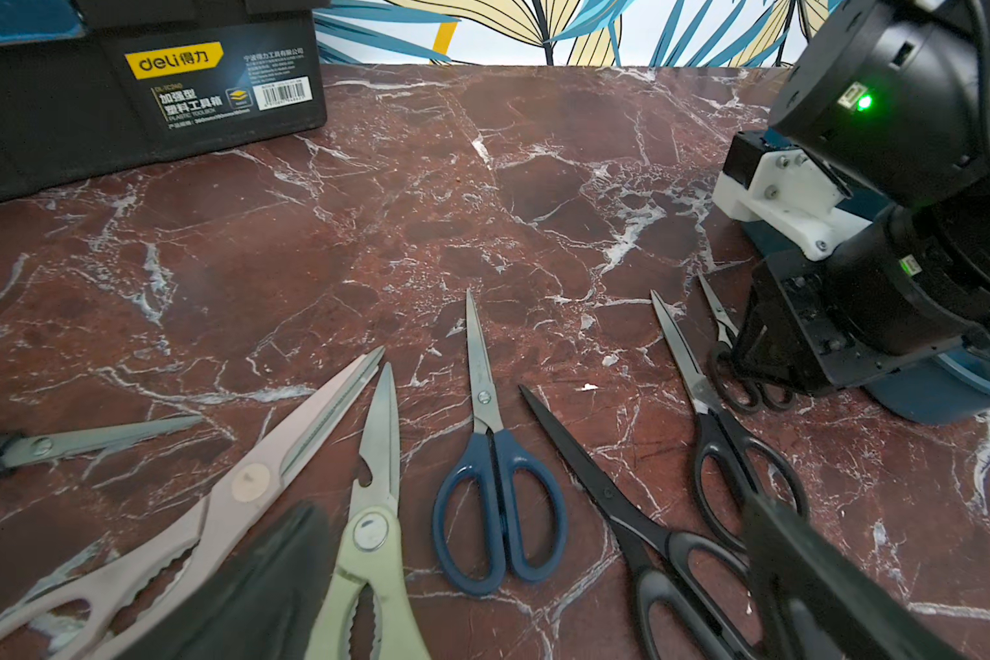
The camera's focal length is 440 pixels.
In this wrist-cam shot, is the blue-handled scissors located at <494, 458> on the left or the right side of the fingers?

Left.

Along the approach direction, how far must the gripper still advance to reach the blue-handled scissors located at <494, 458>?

Around 105 mm to go.

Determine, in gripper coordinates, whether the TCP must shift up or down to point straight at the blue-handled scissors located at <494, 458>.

You'd move down.

